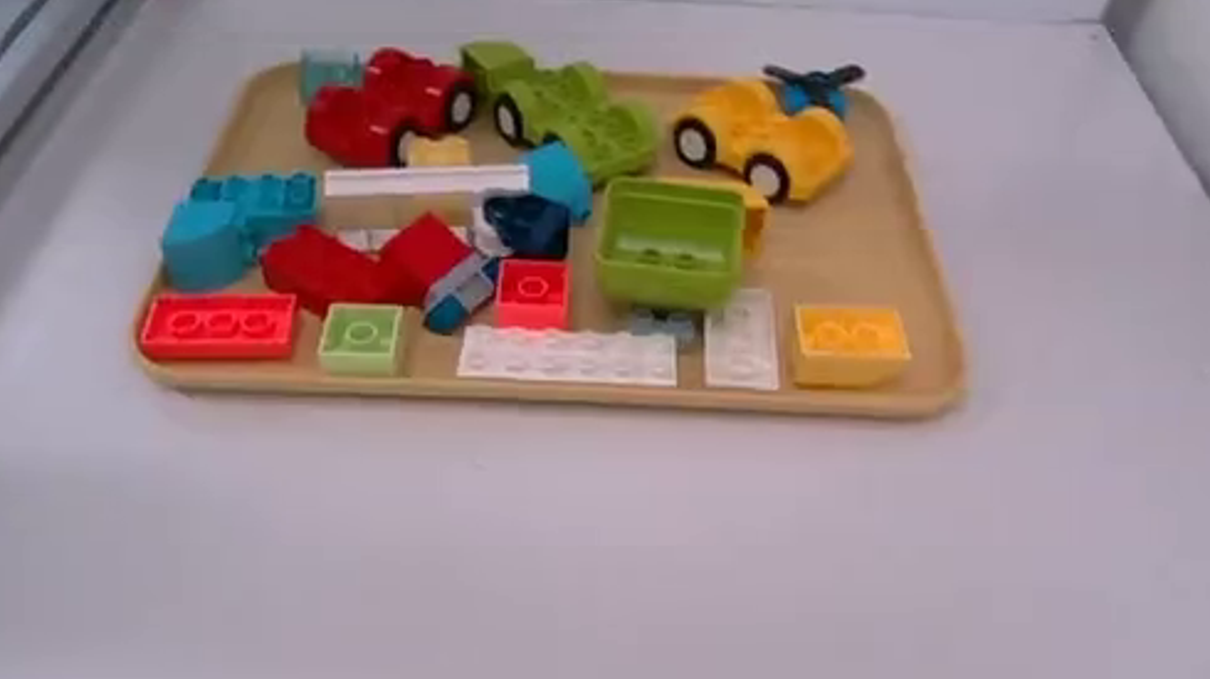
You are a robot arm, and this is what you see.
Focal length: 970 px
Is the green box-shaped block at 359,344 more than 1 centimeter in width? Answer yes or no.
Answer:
Yes
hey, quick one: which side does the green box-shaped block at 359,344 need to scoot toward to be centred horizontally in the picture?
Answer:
Right
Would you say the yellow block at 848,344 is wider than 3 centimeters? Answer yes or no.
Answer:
Yes
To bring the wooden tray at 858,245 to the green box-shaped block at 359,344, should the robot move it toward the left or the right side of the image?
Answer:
Left
